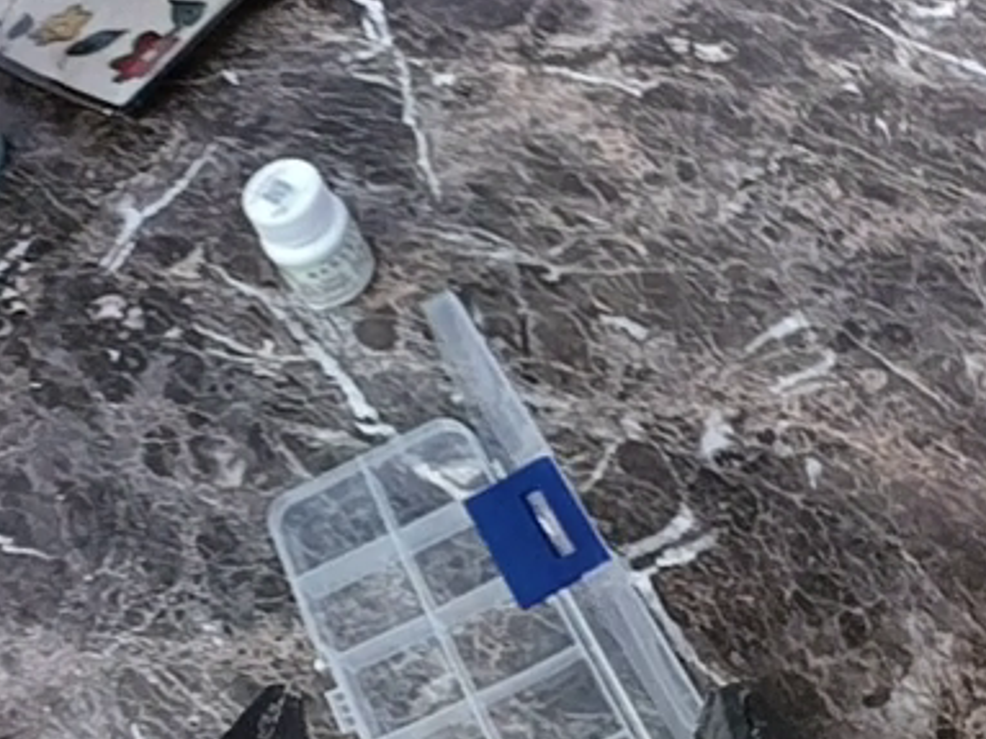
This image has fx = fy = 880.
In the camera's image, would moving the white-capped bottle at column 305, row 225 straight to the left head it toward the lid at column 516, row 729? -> no
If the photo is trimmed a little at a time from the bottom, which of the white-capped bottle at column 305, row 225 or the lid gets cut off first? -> the lid
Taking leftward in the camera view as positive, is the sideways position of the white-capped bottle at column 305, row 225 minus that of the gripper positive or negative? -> positive
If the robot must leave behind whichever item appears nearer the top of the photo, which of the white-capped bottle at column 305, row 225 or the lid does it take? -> the lid
